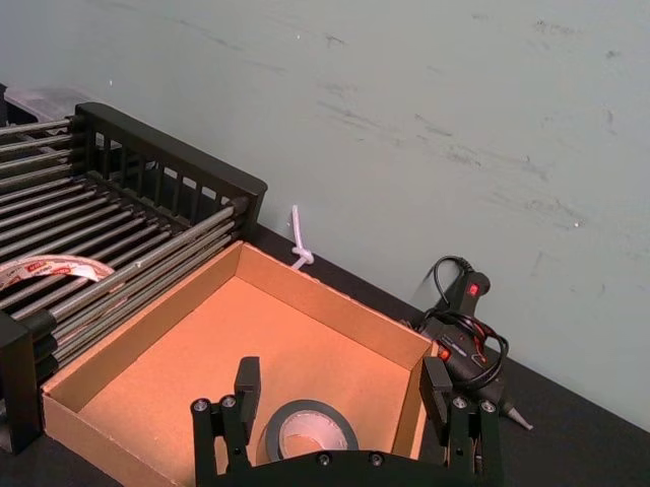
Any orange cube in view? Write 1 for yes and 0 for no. 0
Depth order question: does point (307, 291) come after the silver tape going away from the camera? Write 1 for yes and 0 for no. 1
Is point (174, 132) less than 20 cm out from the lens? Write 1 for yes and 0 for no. 0
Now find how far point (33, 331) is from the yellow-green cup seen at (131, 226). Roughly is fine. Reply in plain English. I can't find the yellow-green cup in this picture.
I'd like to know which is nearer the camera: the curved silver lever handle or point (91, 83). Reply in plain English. This photo doesn't show any curved silver lever handle.
